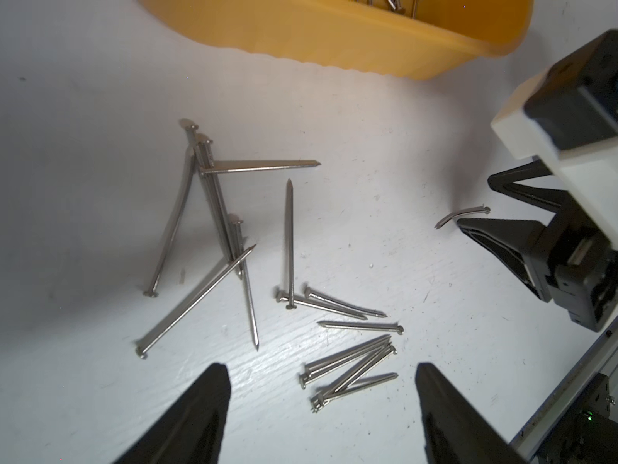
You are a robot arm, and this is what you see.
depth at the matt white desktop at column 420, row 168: 21.0 centimeters
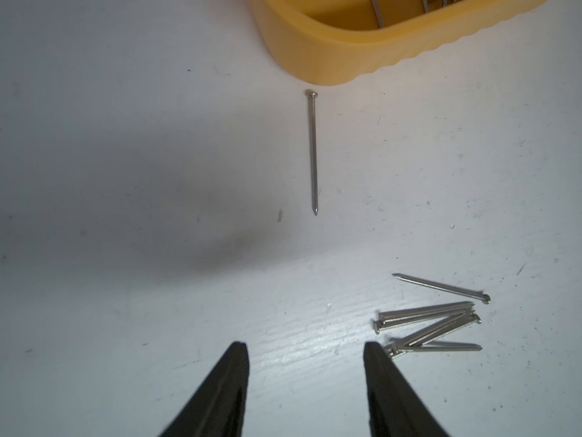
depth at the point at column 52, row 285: 15.8 centimeters
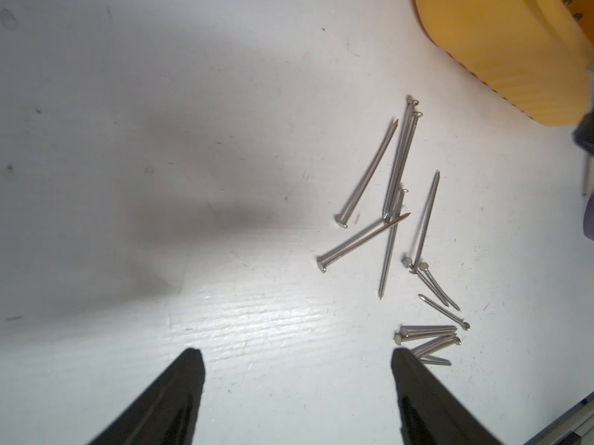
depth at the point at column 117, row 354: 11.5 centimeters
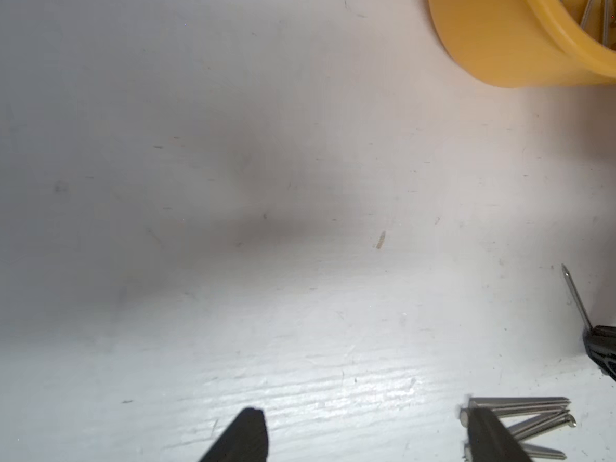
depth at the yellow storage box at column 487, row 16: 11.1 centimeters
